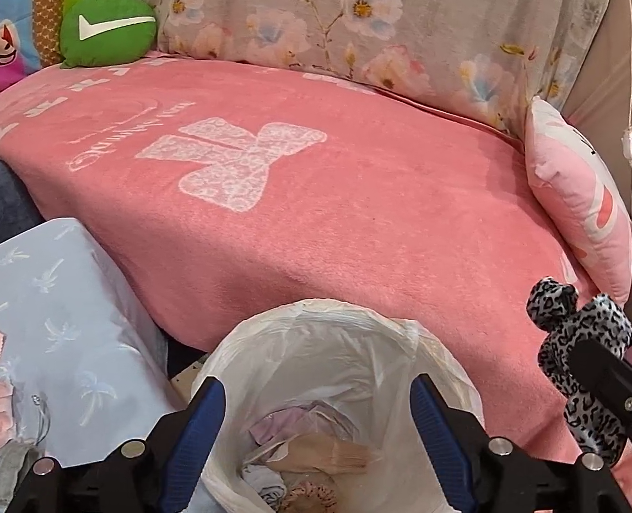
Q: Is the light blue cushion near (53,307) more in the foreground than the pink spotted scrunchie near (309,502)? True or false?
A: True
Q: Find the distance between the white-lined trash bin near (444,373) and the pink pillow near (582,208). In centimeters, please. A rough figure will do.
A: Roughly 41 centimetres
Q: What's the distance to the pink blanket near (312,197) from the camera position? In centimeters, please. A rough figure will do.
A: Roughly 42 centimetres
Q: hey which is further back, the pink pillow near (582,208) or the spot at pixel (195,52)
A: The spot at pixel (195,52)
Q: How far is the white-lined trash bin near (444,373) from me, looking through this camera? In centimeters, please. A rough figure will do.
A: Roughly 30 centimetres
Q: Out of the spot at pixel (443,324) and the spot at pixel (149,41), which one is the farther away?
A: The spot at pixel (149,41)
Q: Tell me the distance from the viewpoint to the spot at pixel (460,76). In centimeters, please. A rough figure will do.
A: Roughly 70 centimetres
Q: Which is closer: the spot at pixel (176,225), the spot at pixel (233,26)?
A: The spot at pixel (176,225)
